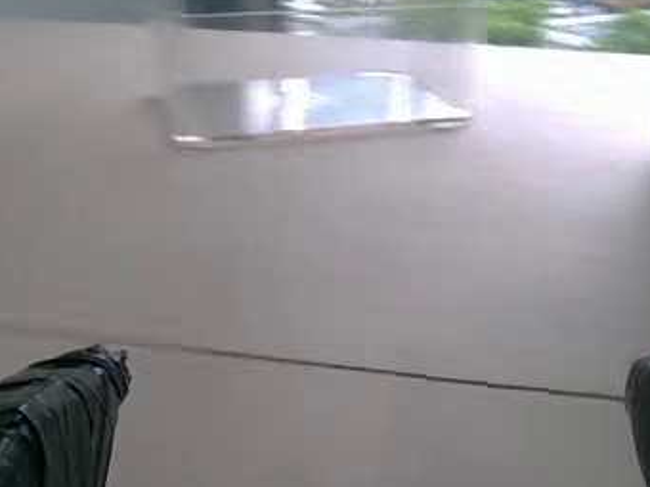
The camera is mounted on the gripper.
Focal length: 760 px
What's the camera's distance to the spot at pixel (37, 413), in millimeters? Roughly 73mm.
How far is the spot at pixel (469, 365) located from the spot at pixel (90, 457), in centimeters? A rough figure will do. Best guess: 15cm.
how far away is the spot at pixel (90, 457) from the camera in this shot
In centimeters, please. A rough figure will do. Looks like 9cm.
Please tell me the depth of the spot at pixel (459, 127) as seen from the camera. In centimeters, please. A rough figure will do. I'd estimate 41cm.
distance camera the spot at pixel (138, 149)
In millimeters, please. That's 371mm.
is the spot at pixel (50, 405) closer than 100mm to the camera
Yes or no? yes
